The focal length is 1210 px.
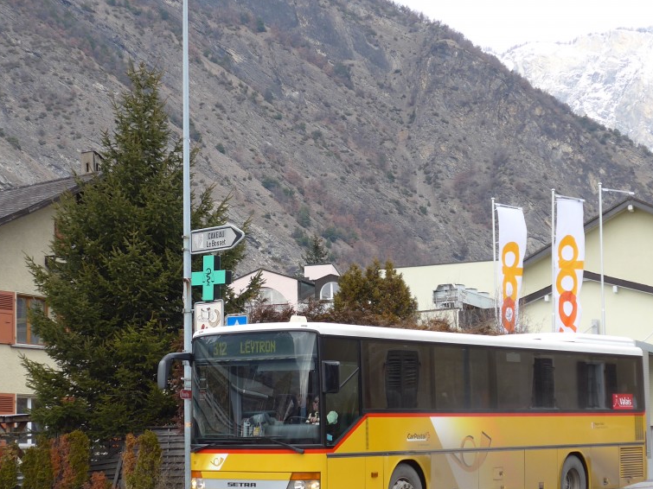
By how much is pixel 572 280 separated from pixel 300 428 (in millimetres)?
21859

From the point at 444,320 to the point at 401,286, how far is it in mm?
4385

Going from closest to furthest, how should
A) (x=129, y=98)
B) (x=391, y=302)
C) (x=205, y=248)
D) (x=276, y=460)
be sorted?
(x=276, y=460)
(x=205, y=248)
(x=129, y=98)
(x=391, y=302)

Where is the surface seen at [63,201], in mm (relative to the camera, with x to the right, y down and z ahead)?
(-5454, -889, 25090)

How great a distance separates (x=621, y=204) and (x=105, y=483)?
31127 millimetres

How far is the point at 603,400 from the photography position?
72.8 feet

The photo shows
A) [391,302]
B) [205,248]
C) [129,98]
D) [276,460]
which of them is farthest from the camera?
[391,302]

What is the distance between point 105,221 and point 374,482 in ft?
32.6

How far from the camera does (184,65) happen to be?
2331 centimetres

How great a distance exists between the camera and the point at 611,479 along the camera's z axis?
22.2 meters

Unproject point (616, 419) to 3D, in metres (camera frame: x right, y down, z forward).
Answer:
(5.37, 3.25, 22.49)

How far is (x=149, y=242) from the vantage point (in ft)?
80.3

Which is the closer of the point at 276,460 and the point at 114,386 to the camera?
the point at 276,460

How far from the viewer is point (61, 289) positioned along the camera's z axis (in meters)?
24.0

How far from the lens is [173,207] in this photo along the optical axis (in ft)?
80.6

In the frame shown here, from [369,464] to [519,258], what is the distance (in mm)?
20173

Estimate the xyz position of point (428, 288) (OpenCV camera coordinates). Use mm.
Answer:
(5971, 2560, 71046)

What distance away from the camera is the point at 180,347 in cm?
2350

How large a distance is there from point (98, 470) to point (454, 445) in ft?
26.3

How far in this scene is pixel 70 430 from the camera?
23921 millimetres

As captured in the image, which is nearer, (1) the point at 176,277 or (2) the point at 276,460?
(2) the point at 276,460

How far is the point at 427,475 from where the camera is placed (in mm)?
17887

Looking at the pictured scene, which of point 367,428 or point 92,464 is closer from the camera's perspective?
point 367,428
